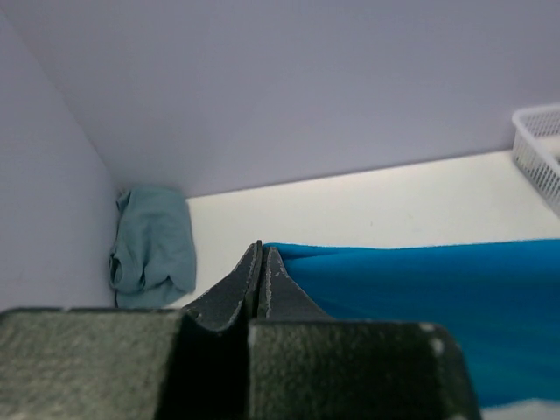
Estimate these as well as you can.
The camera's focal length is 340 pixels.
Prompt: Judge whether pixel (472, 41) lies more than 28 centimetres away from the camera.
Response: Yes

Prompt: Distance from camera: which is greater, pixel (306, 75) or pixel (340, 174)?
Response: Pixel (340, 174)

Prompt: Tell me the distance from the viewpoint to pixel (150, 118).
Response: Approximately 61.0 centimetres

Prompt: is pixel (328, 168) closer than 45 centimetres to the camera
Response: No

